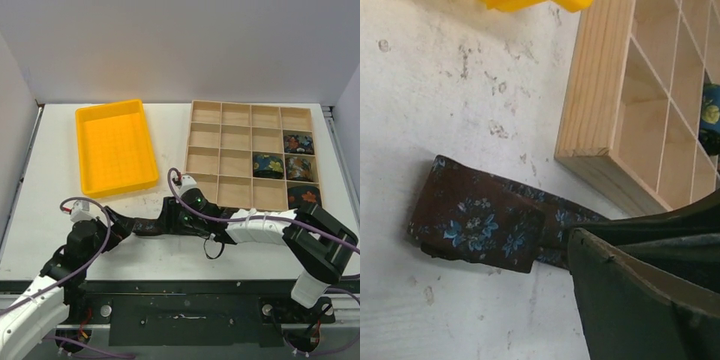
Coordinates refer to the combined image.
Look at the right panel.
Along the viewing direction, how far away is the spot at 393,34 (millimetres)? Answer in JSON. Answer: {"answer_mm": 198}
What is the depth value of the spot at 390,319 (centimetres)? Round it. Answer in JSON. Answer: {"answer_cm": 19}
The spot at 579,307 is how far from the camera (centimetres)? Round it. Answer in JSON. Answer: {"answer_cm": 14}
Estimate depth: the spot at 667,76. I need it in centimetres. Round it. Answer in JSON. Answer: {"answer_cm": 43}
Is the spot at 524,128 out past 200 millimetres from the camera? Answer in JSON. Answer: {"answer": true}
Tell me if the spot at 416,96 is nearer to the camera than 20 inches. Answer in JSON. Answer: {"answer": true}
